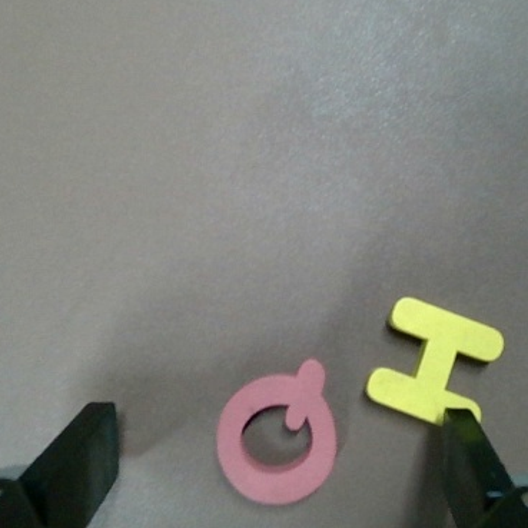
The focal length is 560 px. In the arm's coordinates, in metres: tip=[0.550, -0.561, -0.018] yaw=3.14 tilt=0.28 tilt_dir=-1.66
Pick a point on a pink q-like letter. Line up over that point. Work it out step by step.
Pink q-like letter: at (275, 434)
Going straight down, the gripper lands at: (280, 434)
Gap right in the picture ≈ -0.001 m
Gap up in the picture ≈ 0.003 m
Picture right, in the arm's axes = (cos(yaw), sin(yaw)) = (cos(3.14), sin(3.14)) = (-1.000, 0.002)
Picture up, in the arm's axes = (-sin(yaw), cos(yaw)) = (-0.002, -1.000)
Move = gap right × picture right + gap up × picture up = -0.001 × (-1.000, 0.002) + 0.003 × (-0.002, -1.000) = (0.001, -0.003) m
Goal = tip + move = (0.550, -0.561) + (0.001, -0.003) = (0.551, -0.564) m
Length of the move = √(0.001² + (-0.003)²) = 0.003 m
Lined up already (within 0.02 m)? 0.003 < 0.02, so yes
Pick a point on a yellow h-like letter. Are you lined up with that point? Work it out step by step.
Yellow h-like letter: at (435, 361)
Going straight down, the gripper lands at: (280, 434)
Gap right in the picture ≈ 0.043 m
Gap up in the picture ≈ 0.022 m
Picture right, in the arm's axes = (cos(yaw), sin(yaw)) = (cos(3.14), sin(3.14)) = (-1.000, 0.002)
Picture up, in the arm's axes = (-sin(yaw), cos(yaw)) = (-0.002, -1.000)
Move = gap right × picture right + gap up × picture up = 0.043 × (-1.000, 0.002) + 0.022 × (-0.002, -1.000) = (-0.043, -0.022) m
Goal = tip + move = (0.550, -0.561) + (-0.043, -0.022) = (0.507, -0.583) m
Length of the move = √((-0.043)² + (-0.022)²) = 0.048 m
Lined up (within 0.02 m)? 0.048 ≥ 0.02, so no
